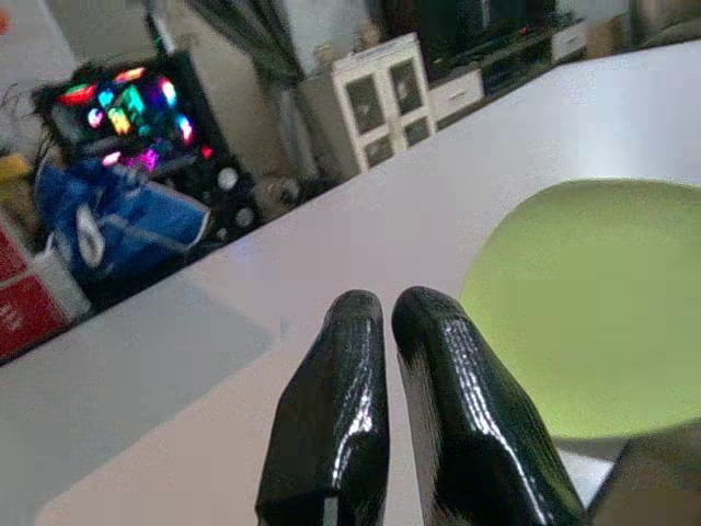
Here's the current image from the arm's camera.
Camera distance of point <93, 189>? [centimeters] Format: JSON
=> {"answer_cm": 82.6}
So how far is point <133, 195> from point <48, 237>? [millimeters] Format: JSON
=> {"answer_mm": 162}
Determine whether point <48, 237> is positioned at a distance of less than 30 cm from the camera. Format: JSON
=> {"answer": false}
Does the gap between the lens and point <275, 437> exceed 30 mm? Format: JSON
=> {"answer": true}
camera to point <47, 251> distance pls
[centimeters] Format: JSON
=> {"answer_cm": 73.6}
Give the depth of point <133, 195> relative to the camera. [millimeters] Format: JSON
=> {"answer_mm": 869}
